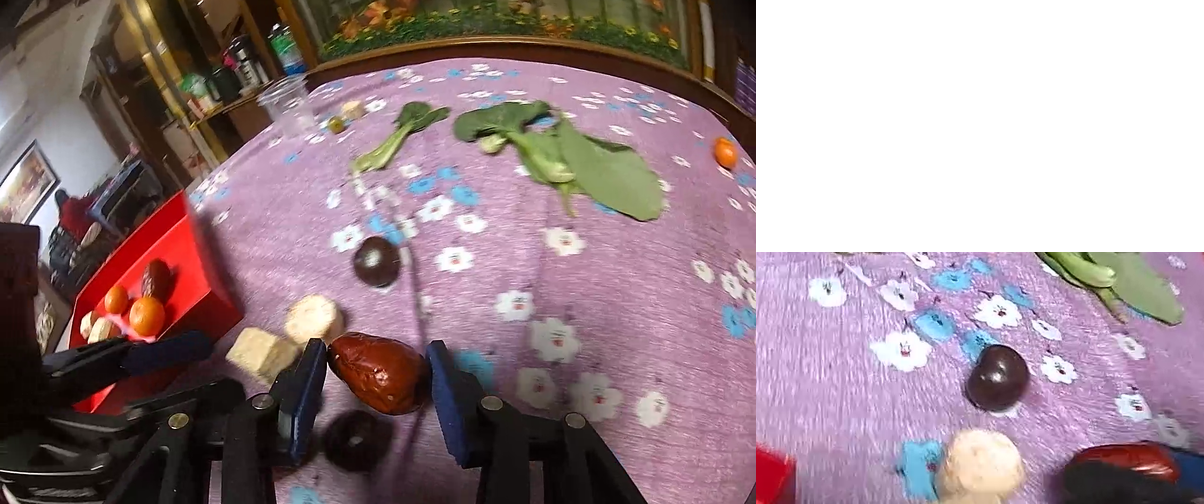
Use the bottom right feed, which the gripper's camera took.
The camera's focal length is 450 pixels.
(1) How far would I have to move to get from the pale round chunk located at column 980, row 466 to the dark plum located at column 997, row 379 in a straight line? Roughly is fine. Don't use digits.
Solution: forty-five millimetres
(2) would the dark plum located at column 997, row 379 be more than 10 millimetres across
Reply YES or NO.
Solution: YES
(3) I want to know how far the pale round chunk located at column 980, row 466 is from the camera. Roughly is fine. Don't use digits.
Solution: one hundred fifty-six millimetres
